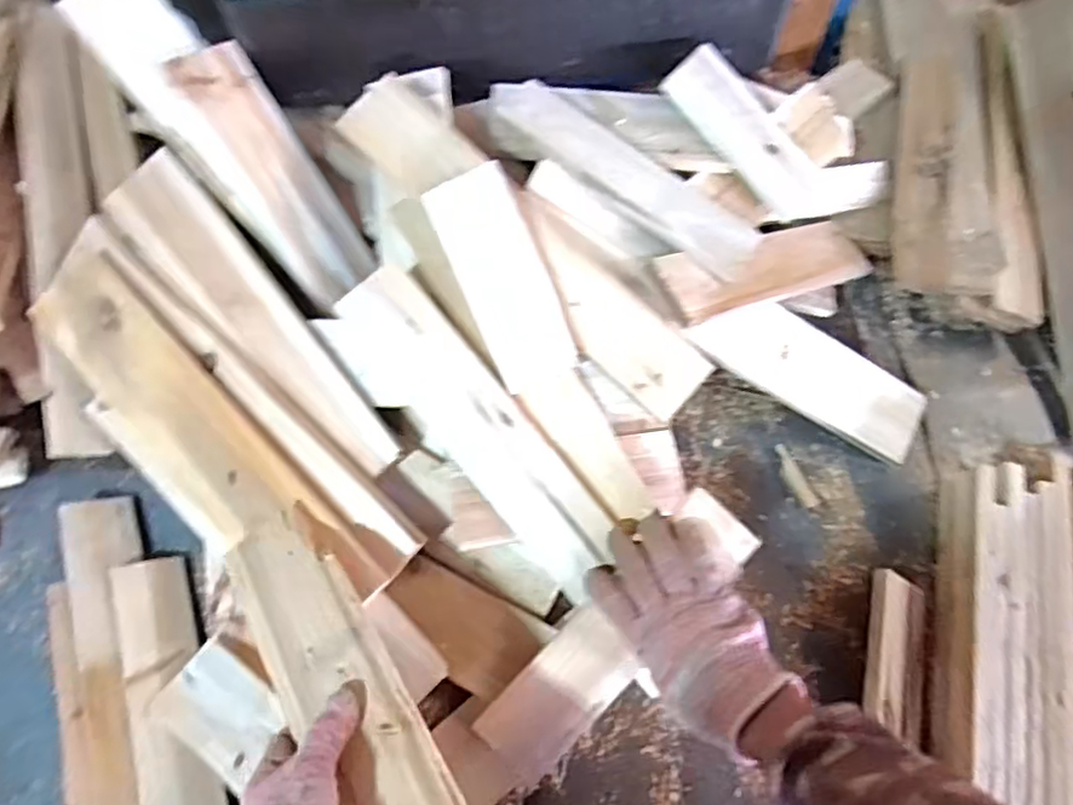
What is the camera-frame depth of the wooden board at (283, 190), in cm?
67.3
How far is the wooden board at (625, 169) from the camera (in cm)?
66.4
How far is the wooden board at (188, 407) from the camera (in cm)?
62.5
